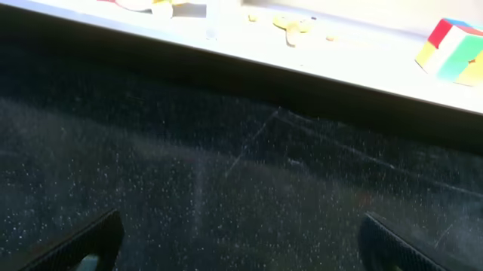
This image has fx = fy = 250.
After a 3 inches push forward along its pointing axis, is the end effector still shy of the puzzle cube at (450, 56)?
Yes.

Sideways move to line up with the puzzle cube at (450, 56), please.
Right: 21.1 centimetres.

